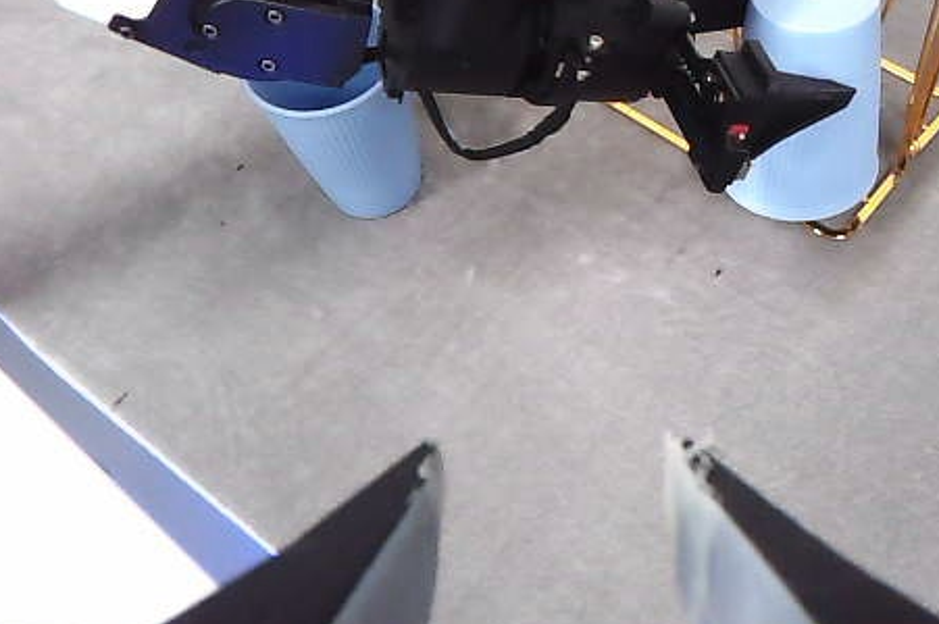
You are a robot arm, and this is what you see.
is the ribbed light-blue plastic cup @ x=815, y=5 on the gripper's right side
yes

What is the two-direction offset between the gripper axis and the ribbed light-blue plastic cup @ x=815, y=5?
4.2 inches right / 1.5 inches up

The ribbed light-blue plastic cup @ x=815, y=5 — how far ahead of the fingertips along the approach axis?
11.9 inches

